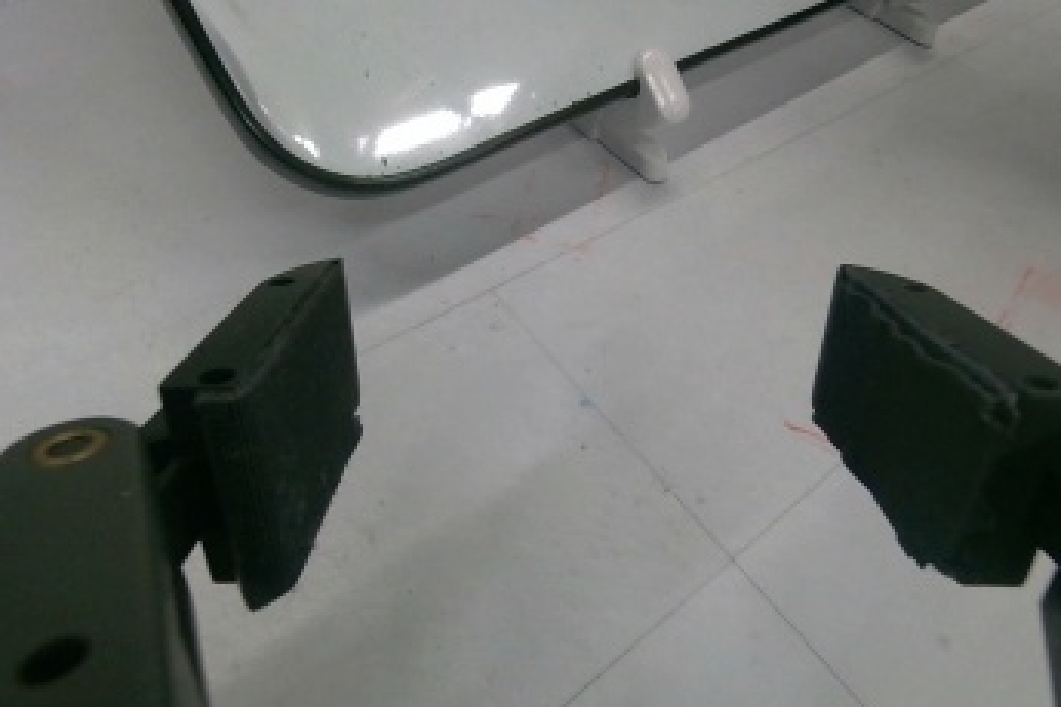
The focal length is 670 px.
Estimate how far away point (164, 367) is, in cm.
15.9
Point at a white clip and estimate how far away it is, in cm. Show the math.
Pixel: (622, 127)
Edges: (616, 154), (684, 83)
Size in the image = √((684 − 616)² + (154 − 83)²) = 98 px
Physical size ≈ 3.2 cm
Depth = focal length × physical size ÷ size in the image = 670 × 3.2 ÷ 98 = 21.9 cm
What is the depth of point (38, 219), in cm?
17.9
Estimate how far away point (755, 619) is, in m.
0.142
